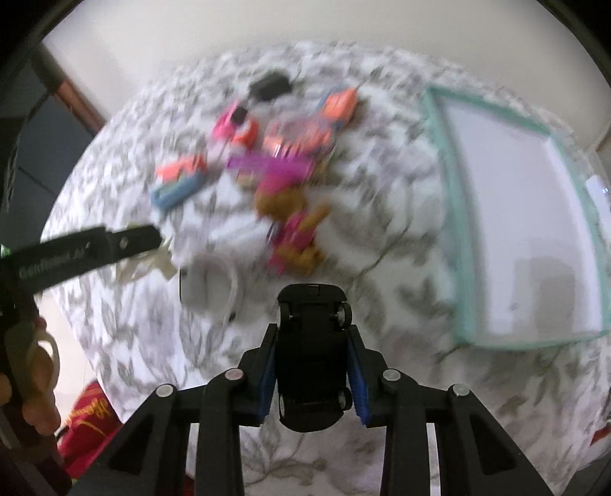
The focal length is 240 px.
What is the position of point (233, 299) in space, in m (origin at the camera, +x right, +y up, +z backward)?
(-0.060, -0.024, -0.177)

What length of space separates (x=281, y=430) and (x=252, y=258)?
0.145 m

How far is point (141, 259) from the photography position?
14.3 centimetres

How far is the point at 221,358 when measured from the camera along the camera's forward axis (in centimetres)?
17.6

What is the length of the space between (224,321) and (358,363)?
0.436 ft

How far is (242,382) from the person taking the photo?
72 millimetres

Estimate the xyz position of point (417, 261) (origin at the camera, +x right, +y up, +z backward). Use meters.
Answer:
(0.087, 0.006, -0.176)

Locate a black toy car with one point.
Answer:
[311, 343]

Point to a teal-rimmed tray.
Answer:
(522, 216)

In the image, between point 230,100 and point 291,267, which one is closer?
point 291,267

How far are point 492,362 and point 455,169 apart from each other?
0.187 meters

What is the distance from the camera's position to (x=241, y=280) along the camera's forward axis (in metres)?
0.194

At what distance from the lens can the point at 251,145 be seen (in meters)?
0.233

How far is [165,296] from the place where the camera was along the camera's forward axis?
201 millimetres

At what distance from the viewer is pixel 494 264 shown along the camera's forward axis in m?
0.160

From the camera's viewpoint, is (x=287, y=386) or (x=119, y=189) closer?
(x=287, y=386)

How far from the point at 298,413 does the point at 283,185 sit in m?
0.156

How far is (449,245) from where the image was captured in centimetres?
17.4

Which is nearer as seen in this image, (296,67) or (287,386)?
(287,386)
